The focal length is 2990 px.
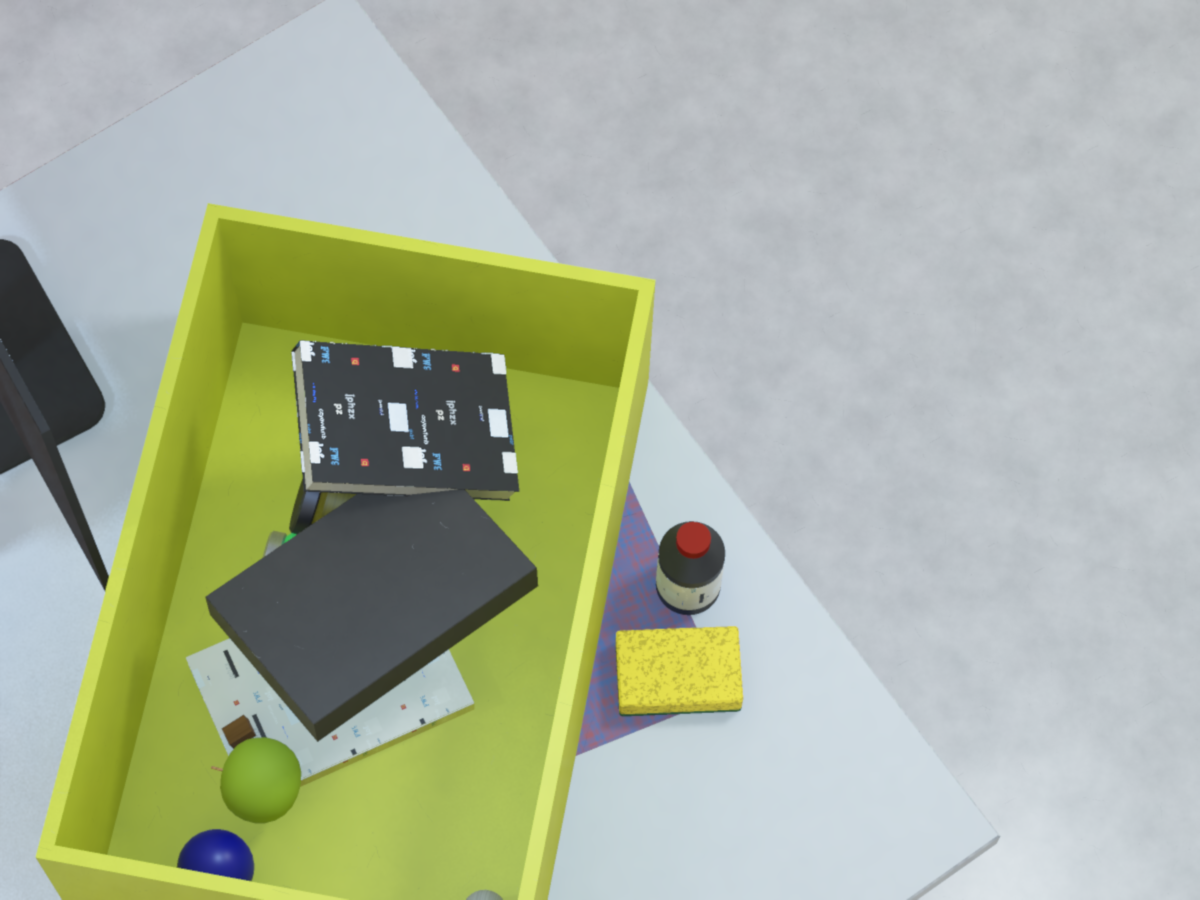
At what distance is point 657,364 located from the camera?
357.9 centimetres

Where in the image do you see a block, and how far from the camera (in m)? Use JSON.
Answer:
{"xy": [238, 731], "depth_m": 2.635}

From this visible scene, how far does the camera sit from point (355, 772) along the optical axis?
265.8cm

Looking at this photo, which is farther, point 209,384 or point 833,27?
point 833,27

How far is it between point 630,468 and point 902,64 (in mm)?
1161

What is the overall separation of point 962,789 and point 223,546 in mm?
705

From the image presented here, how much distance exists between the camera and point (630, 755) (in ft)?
8.762

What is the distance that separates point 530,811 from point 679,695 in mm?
167

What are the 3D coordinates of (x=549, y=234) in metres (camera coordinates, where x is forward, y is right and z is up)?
(3.643, -0.061, 0.262)

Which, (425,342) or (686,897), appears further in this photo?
(425,342)

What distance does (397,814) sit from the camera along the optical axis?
264.4 centimetres

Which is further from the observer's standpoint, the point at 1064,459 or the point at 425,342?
the point at 1064,459

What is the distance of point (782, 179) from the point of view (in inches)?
144.74

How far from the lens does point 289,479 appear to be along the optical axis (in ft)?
9.072

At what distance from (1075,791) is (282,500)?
1.093m

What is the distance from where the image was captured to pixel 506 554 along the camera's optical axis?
8.370ft

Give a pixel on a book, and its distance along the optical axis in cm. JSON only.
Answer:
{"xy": [403, 421], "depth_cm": 258.4}

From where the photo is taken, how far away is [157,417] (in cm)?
255.2

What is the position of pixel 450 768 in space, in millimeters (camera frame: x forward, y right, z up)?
(2661, -133, -283)
